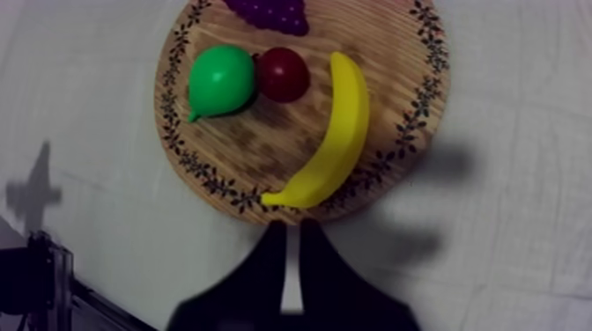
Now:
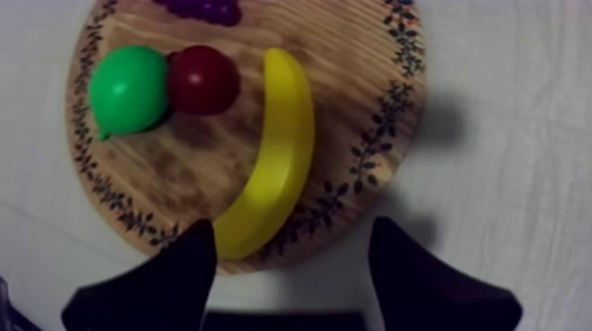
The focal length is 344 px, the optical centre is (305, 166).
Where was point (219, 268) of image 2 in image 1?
[291, 221]
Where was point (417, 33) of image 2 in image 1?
[442, 41]
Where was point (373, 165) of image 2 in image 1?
[413, 137]
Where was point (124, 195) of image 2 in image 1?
[209, 166]
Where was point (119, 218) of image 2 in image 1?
[203, 184]
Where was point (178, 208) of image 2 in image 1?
[257, 174]
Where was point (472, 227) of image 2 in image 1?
[490, 189]
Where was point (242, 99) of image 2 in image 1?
[312, 90]
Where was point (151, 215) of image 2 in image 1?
[233, 180]
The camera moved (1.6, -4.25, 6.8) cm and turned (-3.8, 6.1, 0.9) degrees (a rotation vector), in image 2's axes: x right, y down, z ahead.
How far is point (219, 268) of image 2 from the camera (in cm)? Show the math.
Same point in image 1: (291, 221)
Lens distortion: too large to triangulate
Depth by eye: about 22.8 cm
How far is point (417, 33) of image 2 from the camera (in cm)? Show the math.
Same point in image 1: (442, 41)
Lens distortion: too large to triangulate
Depth by eye: about 20.8 cm
